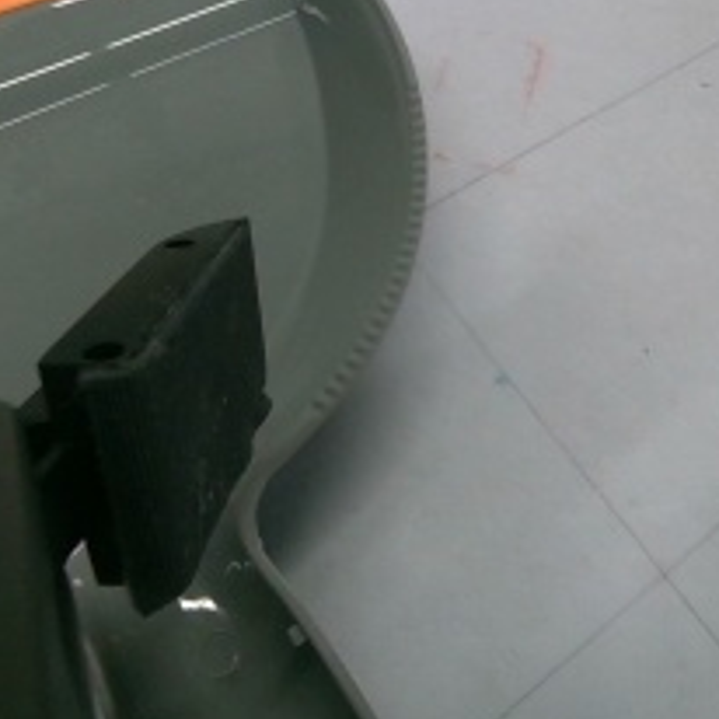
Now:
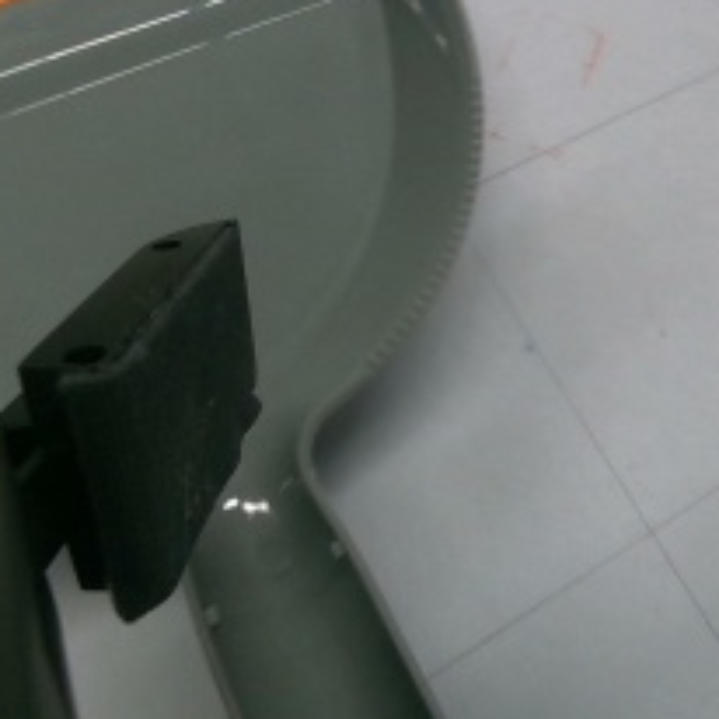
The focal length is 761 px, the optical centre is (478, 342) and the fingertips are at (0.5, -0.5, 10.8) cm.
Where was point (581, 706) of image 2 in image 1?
out of view
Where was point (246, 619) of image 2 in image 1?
out of view
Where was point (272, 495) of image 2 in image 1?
[216, 582]
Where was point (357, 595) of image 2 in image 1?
[326, 687]
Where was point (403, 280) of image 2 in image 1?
[350, 318]
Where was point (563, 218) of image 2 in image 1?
[522, 237]
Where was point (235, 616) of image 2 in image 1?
out of view
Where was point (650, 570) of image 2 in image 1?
[669, 619]
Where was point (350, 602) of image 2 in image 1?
[319, 697]
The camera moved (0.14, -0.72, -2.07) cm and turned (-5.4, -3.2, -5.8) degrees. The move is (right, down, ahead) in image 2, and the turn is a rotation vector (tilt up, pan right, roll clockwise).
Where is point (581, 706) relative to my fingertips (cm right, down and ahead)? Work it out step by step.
Match in image 1: out of view, so can't triangulate
Estimated depth ≈ 15.4 cm
Right of the camera = (x - centre x) × depth / focal length = (581 - 478) × 15.4 / 761 = 2.1 cm
Down from the camera = (y - centre y) × depth / focal length = (706 - 342) × 15.4 / 761 = 7.4 cm
From the fingertips = (right, down, depth) - fingertips = (2.1, 7.4, 15.4) - (0.5, -0.5, 10.8) = (1.6, 7.9, 4.6) cm
Between the fingers? no
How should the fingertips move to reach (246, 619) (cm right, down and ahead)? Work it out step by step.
Match in image 1: out of view, so can't triangulate
Estimated depth ≈ 14.3 cm
Right of the camera = (x - centre x) × depth / focal length = (246 - 478) × 14.3 / 761 = -4.4 cm
Down from the camera = (y - centre y) × depth / focal length = (619 - 342) × 14.3 / 761 = 5.2 cm
From the fingertips = (right, down, depth) - fingertips = (-4.4, 5.2, 14.3) - (0.5, -0.5, 10.8) = (-4.9, 5.7, 3.5) cm
Between the fingers? no
